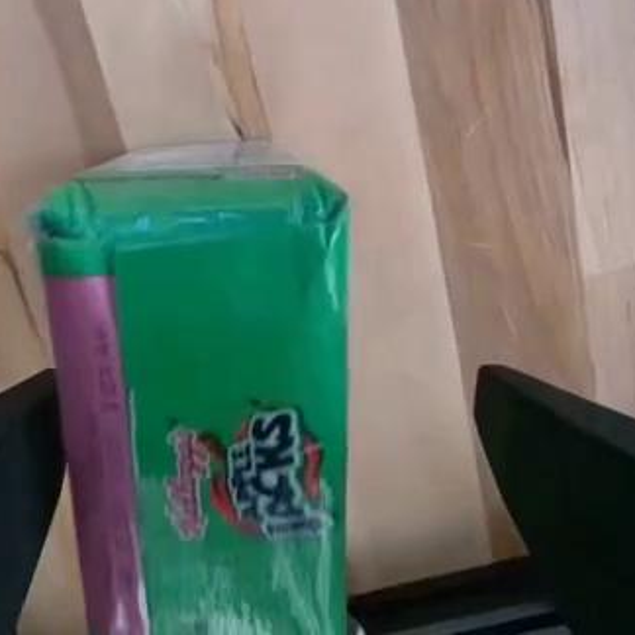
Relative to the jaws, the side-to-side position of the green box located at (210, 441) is 12 millimeters left.
